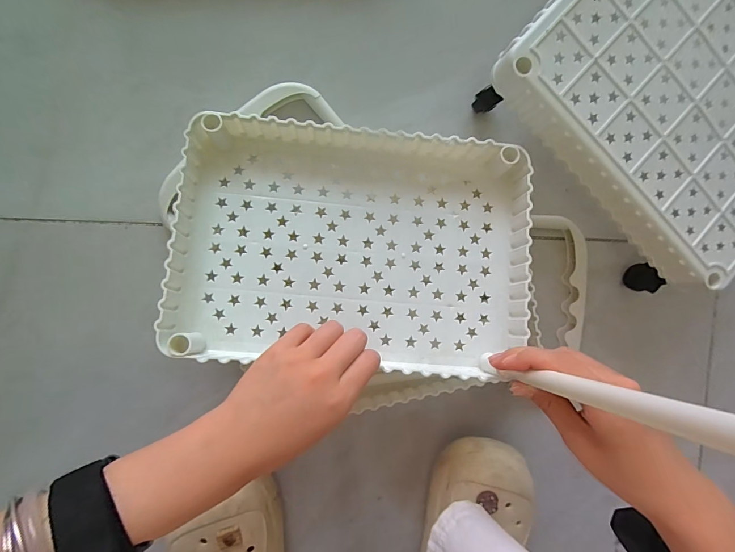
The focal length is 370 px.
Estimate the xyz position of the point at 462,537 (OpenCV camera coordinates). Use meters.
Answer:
(0.071, 0.195, 0.274)

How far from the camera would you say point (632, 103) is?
297mm

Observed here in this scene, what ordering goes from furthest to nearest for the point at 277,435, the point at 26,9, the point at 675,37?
1. the point at 26,9
2. the point at 675,37
3. the point at 277,435

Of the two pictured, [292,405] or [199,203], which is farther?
[199,203]

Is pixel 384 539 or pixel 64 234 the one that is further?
pixel 384 539

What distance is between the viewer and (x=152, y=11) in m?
0.336

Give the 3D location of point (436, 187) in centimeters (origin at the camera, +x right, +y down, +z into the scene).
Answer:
(6.4, -8.1, 33.6)

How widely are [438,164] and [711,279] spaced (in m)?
0.257

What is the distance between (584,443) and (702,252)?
21.2 cm

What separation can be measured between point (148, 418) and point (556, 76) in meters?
0.465

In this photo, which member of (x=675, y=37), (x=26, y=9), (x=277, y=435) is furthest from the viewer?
(x=26, y=9)

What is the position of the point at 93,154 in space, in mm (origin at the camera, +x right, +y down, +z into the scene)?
(-256, -114, 344)

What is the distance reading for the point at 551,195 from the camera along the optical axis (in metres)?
0.395

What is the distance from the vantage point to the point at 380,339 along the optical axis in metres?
0.316

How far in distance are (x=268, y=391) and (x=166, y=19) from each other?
1.140 ft

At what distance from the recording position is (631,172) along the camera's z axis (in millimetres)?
301

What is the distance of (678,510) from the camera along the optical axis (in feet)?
0.696

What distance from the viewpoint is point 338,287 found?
1.048ft

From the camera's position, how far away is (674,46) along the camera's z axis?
298mm

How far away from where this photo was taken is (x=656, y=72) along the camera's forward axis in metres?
0.298

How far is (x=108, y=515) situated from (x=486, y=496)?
0.299m

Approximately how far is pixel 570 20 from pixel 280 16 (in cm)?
25.4

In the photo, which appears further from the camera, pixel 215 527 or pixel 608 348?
pixel 608 348
